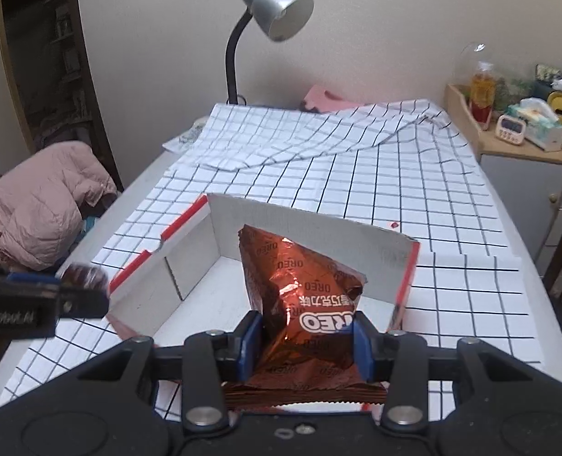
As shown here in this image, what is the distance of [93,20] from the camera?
3.126ft

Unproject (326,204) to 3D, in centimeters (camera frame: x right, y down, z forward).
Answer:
(8.0, -4.3, 60.4)

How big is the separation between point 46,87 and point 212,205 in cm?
354.3

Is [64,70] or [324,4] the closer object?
[324,4]

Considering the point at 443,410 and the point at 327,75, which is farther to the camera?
the point at 327,75

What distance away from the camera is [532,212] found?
74.9 centimetres

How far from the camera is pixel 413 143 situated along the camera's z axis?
2.456ft

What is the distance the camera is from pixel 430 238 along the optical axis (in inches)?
19.76

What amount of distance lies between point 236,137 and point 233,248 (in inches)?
17.99

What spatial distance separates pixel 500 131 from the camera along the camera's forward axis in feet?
2.35

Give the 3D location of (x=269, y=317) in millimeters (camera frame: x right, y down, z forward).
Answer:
(-5, 36, 135)

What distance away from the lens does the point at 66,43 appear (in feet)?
7.91

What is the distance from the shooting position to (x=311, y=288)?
137 mm

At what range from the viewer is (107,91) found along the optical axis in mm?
1131

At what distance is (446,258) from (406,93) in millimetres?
710

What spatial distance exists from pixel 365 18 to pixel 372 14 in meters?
0.03

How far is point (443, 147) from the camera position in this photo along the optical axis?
0.72 metres

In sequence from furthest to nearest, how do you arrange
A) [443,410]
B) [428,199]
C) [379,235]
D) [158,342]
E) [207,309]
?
[428,199], [207,309], [158,342], [379,235], [443,410]

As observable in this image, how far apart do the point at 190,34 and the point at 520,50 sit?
1.06 m

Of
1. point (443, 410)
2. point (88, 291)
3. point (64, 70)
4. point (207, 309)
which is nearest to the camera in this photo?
point (88, 291)

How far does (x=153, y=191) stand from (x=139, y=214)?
0.272ft

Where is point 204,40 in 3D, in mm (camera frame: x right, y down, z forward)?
(-257, -608, 970)
